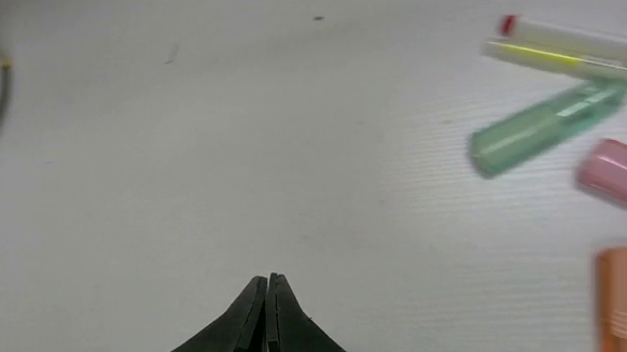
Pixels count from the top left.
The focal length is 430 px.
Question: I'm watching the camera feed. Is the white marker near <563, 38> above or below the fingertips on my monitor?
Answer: The white marker near <563, 38> appears above the fingertips in the image.

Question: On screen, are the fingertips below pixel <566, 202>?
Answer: Yes.

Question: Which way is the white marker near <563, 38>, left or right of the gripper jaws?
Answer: Right!

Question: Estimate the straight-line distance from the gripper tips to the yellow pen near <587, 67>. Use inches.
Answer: Estimated at 9.2 inches.

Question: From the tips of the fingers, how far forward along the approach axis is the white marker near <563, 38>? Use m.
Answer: The white marker near <563, 38>: 0.165 meters.

